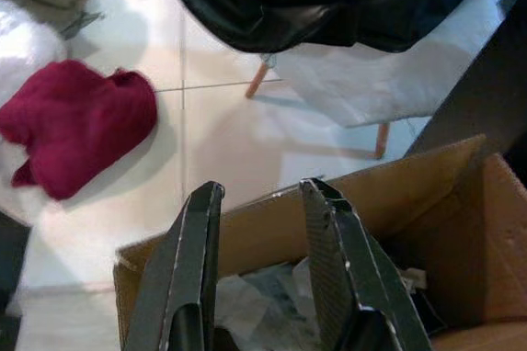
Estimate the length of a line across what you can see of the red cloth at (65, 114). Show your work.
True size ≈ 25.5 cm
Opposite edges: (34, 74), (106, 166)
Size in pixels = √((106 − 34)² + (166 − 74)²) = 117 px
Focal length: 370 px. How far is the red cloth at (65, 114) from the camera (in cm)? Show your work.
Depth = focal length × true size ÷ size in pixels = 370 × 25.5 ÷ 117 = 80.6 cm
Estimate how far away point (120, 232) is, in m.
0.840
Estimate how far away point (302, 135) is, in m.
0.942
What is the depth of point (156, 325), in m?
0.064
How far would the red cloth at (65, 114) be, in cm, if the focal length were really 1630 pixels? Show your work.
Depth = focal length × true size ÷ size in pixels = 1630 × 25.5 ÷ 117 = 355.3 cm
